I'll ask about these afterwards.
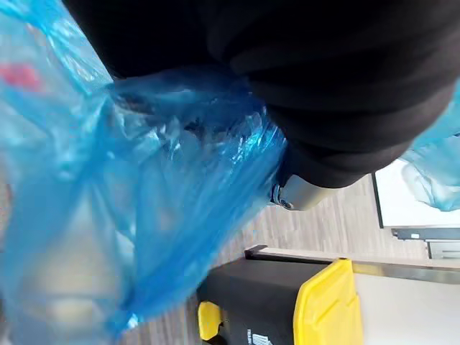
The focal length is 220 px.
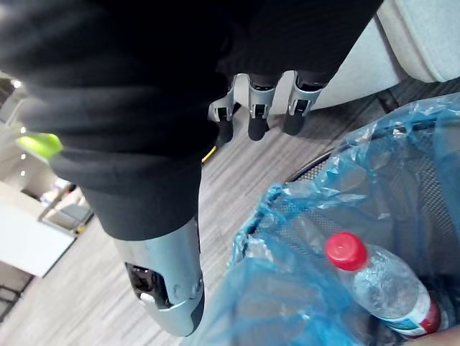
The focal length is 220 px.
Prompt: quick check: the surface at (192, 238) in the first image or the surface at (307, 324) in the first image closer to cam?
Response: surface at (192, 238) in the first image

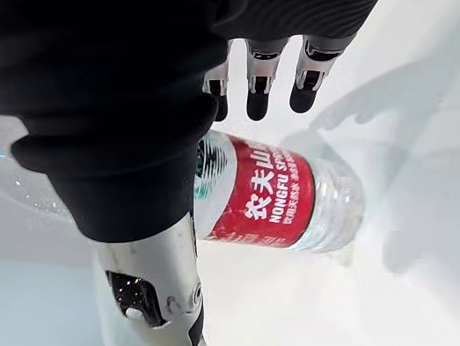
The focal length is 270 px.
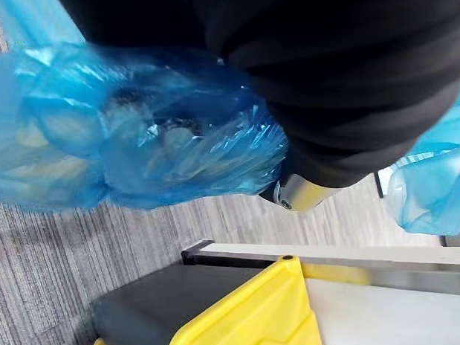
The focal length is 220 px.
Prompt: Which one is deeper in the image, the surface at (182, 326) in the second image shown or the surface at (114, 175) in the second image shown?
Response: surface at (182, 326) in the second image shown

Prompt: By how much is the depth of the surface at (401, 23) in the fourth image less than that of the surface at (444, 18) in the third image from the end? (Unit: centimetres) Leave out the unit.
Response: 19.0

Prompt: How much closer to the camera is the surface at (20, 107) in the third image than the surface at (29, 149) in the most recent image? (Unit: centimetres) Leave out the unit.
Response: 8.8

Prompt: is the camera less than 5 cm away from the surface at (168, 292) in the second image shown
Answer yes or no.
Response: no

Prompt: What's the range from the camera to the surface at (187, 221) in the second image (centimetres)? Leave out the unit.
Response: 7.5

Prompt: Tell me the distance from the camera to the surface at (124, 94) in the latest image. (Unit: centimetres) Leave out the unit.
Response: 11.4

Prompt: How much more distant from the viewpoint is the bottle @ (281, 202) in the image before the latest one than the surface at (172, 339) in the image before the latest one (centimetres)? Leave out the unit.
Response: 5.7

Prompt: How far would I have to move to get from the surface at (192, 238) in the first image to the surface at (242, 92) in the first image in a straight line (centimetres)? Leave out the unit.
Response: 10.5

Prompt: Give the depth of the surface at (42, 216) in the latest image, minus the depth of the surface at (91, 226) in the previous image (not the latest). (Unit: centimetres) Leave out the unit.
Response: 48.4

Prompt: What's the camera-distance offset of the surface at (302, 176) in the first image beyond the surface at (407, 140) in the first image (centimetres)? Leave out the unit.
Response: 4.4

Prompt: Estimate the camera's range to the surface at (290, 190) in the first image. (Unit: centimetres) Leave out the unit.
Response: 11.8

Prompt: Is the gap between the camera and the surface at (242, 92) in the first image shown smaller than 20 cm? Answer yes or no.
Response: yes

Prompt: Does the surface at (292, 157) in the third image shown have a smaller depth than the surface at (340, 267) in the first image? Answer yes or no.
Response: yes

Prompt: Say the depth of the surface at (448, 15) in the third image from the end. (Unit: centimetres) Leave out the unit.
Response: 23.6

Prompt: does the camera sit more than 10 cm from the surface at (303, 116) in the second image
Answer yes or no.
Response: yes

